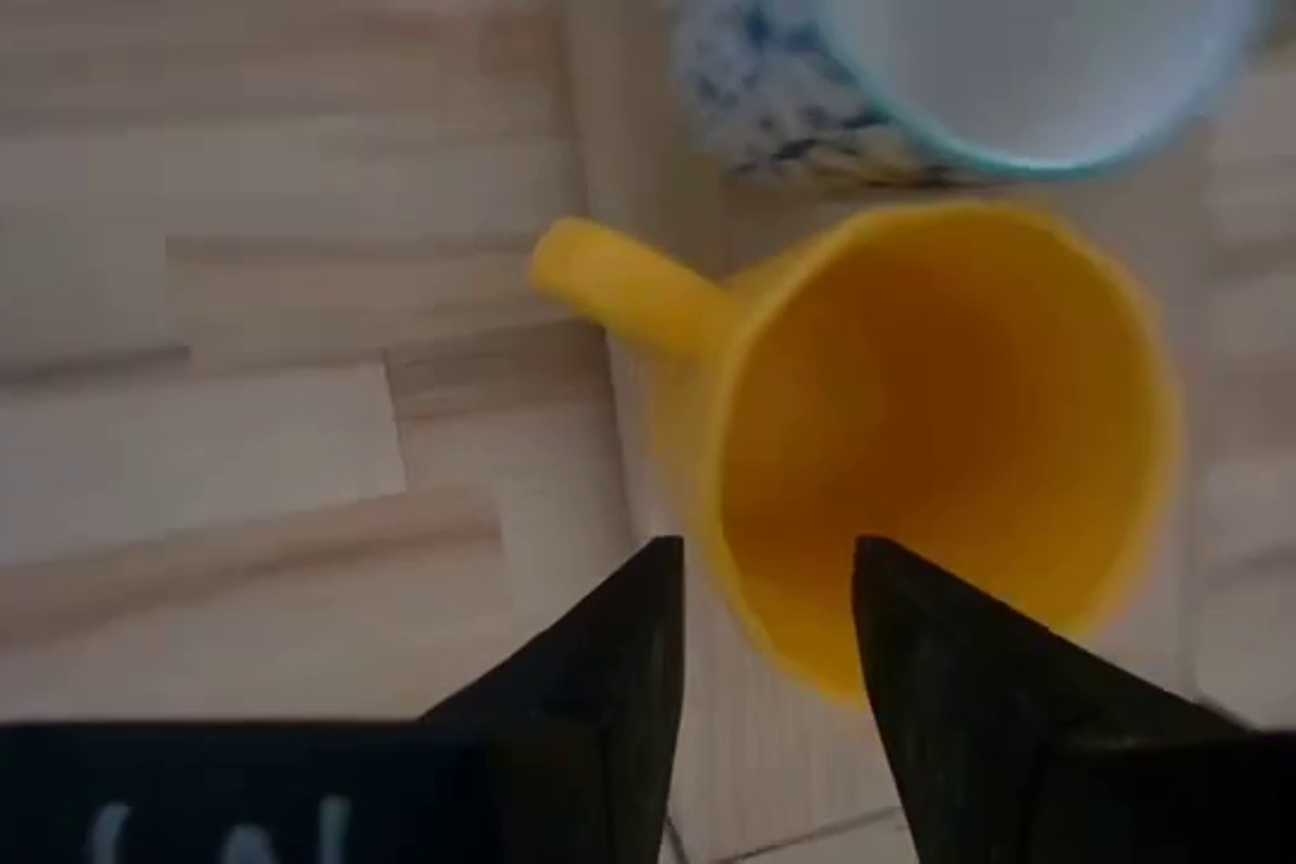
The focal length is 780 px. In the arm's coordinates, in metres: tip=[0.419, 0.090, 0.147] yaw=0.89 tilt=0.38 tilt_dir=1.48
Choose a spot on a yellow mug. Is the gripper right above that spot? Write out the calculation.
Yellow mug: pixel (1004, 457)
Going straight down, the gripper lands at: (618, 457)
Gap right in the image ≈ 0.064 m
Gap up in the image ≈ 0.008 m
Image right, in the arm's axes = (cos(yaw), sin(yaw)) = (cos(0.89), sin(0.89)) = (0.629, 0.777)
Image up, in the arm's axes = (-sin(yaw), cos(yaw)) = (-0.777, 0.629)
Move = gap right * image right + gap up * image up = 0.064 * (0.629, 0.777) + 0.008 * (-0.777, 0.629) = (0.034, 0.055) m
Goal = tip + move = (0.419, 0.090) + (0.034, 0.055) = (0.453, 0.145) m
Distance to move = sqrt(0.034^2 + 0.055^2) = 0.065 m
Lined up (within 0.02 m)? 0.065 >= 0.02, so no
